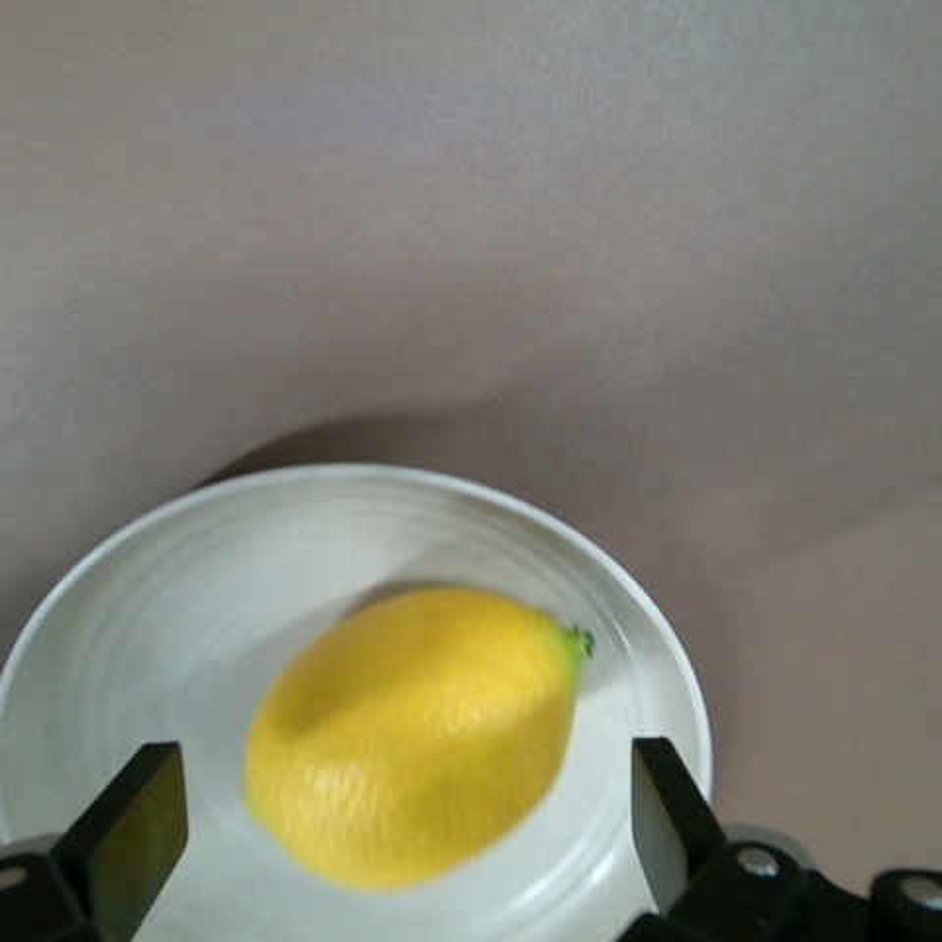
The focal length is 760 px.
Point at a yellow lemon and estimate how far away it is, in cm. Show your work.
Location: (418, 736)
Edges: (374, 892), (442, 586)
Size in the image = sqrt((442 - 374)**2 + (892 - 586)**2) = 313 px
Actual size ~ 7.5 cm
Depth = focal length * actual size / size in the image = 760 * 7.5 / 313 = 18.2 cm
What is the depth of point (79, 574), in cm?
19.8
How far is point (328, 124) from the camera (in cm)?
18.7
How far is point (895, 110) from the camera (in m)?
0.189
